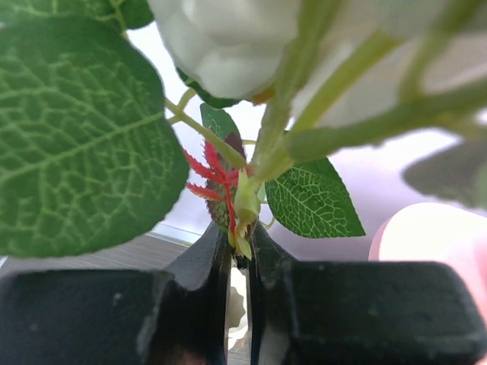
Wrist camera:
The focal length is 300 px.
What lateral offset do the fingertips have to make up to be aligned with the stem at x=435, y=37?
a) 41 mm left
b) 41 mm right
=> b) 41 mm right
